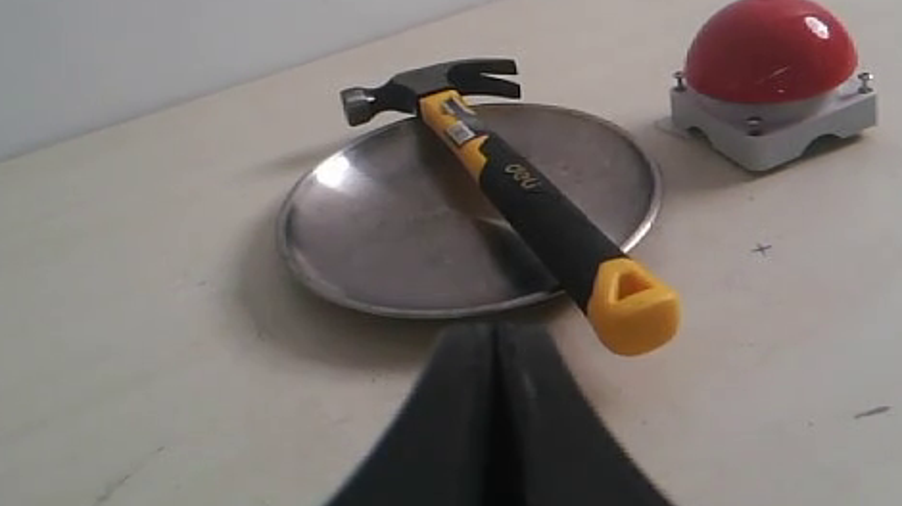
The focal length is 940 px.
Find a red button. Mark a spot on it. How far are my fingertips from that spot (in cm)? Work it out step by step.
Where the fingertips would meet: pixel (504, 395), depth ≈ 12.0 cm
Red button: pixel (770, 46), depth ≈ 50.7 cm
Ahead = object depth - fingertip depth = 50.7 - 12.0 = 38.7 cm
Right of the fingertips ≈ 14.8 cm
Down from the fingertips ≈ -8.4 cm
Total distance = √(ahead² + right² + down²) = √(38.7² + 14.8² + (-8.4)²) = 42.3 cm
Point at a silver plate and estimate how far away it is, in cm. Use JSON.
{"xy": [390, 232], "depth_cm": 50.6}
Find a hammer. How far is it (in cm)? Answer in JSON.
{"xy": [630, 305], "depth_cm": 35.9}
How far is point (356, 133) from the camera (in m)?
0.623
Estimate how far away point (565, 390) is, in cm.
9.8
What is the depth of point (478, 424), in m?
0.091
